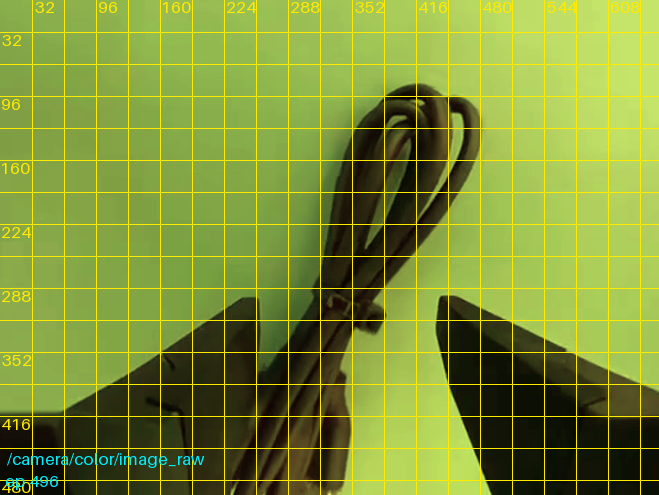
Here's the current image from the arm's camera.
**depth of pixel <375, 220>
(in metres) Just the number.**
0.107

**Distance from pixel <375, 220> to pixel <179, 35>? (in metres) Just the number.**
0.060

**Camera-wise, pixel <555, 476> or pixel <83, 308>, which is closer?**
pixel <555, 476>

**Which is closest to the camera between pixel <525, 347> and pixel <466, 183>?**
pixel <525, 347>

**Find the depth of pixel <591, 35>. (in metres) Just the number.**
0.107

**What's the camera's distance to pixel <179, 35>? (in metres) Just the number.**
0.097

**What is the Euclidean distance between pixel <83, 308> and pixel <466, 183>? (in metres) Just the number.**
0.100

